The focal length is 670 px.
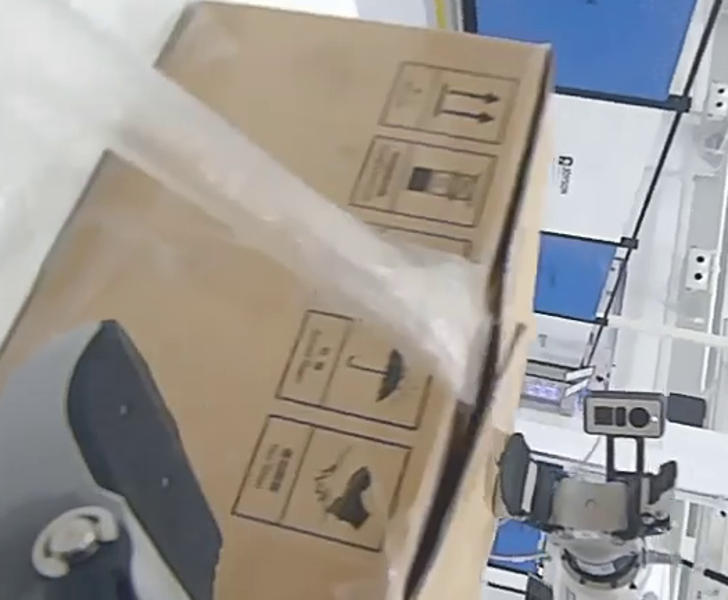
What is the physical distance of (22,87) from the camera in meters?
0.242

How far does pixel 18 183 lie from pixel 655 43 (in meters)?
3.145

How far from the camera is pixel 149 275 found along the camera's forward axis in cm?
25.2

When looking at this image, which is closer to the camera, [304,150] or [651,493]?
[304,150]

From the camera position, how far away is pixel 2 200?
0.242 meters

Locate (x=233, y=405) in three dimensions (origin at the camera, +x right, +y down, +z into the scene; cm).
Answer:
(-4.2, 3.4, 22.1)

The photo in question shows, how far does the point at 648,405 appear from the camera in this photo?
20.11 inches

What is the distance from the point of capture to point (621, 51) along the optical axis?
294.2 centimetres

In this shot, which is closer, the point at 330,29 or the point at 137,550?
the point at 137,550

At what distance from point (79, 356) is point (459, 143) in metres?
0.182

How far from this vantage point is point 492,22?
3039 mm

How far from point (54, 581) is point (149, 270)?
18.7 cm

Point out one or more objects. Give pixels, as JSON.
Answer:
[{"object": "tape", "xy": [280, 190]}]

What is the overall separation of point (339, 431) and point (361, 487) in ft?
0.063

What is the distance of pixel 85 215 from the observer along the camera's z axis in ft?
0.895

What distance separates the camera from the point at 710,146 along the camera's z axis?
658.7cm

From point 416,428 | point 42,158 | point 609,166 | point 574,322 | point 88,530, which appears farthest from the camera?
point 574,322

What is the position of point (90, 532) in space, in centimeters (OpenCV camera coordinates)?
(-3.1, 2.7, 7.9)
